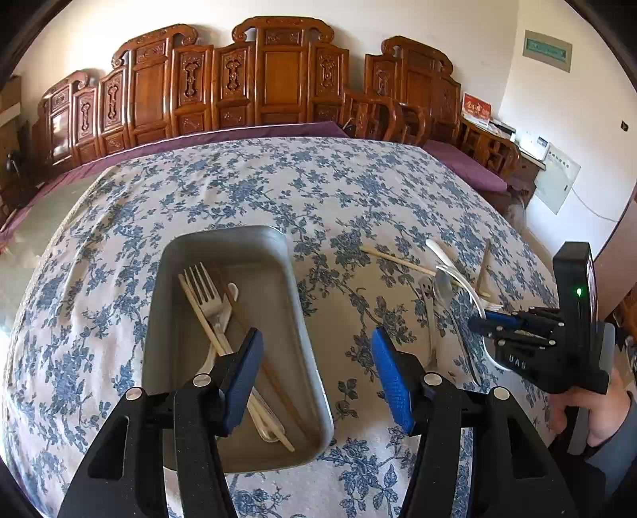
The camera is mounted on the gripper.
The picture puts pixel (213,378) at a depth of 77 mm.
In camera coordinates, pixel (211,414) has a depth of 62 mm.
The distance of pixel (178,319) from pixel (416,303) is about 250 mm.
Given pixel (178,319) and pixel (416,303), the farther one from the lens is pixel (416,303).
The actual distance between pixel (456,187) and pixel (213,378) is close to 621 mm.
